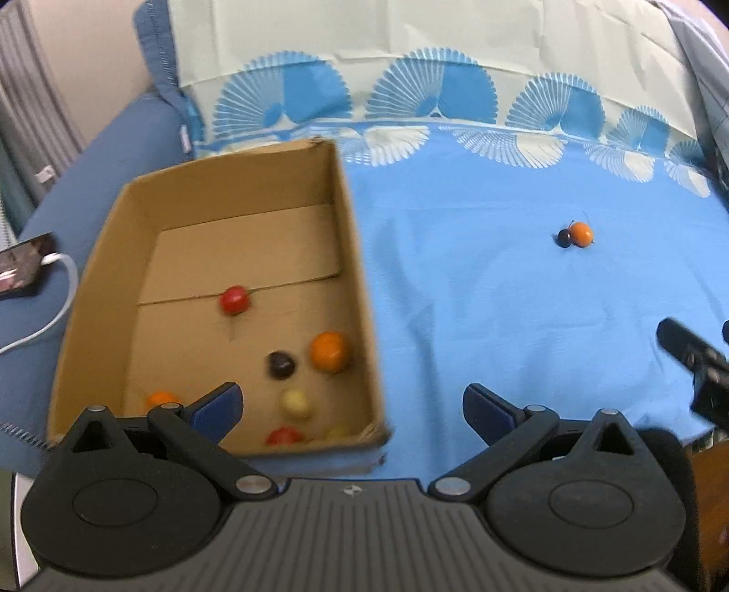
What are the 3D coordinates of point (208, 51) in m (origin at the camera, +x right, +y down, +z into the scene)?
(-0.277, -0.474, 0.458)

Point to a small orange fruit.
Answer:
(159, 399)

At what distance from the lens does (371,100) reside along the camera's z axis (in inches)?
22.23

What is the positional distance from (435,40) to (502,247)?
1.380ft

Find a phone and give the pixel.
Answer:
(20, 269)

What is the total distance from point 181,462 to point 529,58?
0.794 m

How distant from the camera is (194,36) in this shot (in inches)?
17.02

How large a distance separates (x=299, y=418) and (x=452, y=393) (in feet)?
0.510

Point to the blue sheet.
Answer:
(479, 318)

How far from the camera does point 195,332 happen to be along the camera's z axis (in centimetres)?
35.7

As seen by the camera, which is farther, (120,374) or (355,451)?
(120,374)

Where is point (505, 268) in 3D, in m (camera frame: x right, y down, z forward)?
(0.197, -0.046, 0.416)

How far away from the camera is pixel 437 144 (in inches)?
22.20

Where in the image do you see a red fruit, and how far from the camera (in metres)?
(234,300), 0.353 metres

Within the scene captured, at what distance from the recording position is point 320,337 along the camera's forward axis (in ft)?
1.020

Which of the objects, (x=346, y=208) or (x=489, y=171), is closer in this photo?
(x=346, y=208)

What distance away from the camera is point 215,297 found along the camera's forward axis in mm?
381

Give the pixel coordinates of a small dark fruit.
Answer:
[565,237]

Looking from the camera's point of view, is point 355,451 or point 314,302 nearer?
point 355,451

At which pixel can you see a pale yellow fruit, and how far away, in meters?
(296,402), 0.286 meters

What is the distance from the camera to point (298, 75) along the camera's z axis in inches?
20.50

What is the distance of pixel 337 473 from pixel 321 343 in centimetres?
11.8

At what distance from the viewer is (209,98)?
521 millimetres
